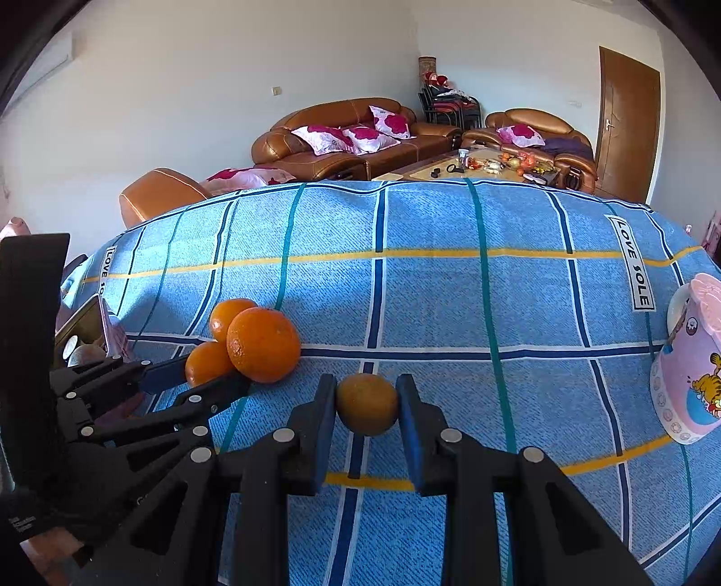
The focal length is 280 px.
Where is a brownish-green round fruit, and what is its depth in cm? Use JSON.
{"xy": [366, 401], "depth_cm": 10.0}
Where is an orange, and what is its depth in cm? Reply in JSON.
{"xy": [264, 342], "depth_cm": 14.5}
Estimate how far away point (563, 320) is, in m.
0.16
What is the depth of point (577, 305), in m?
0.16
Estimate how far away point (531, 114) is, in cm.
221.9
